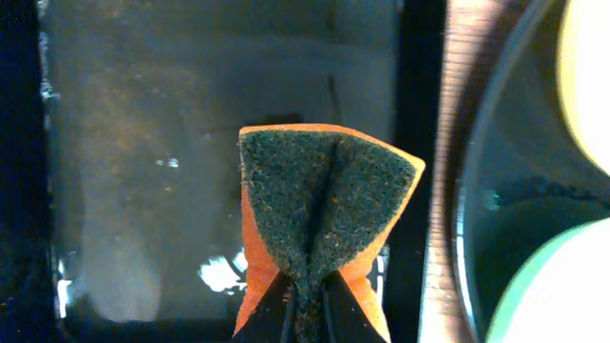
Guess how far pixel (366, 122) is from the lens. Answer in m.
0.166 m

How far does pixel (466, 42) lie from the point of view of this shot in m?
0.170 m

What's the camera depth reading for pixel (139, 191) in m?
0.158 m

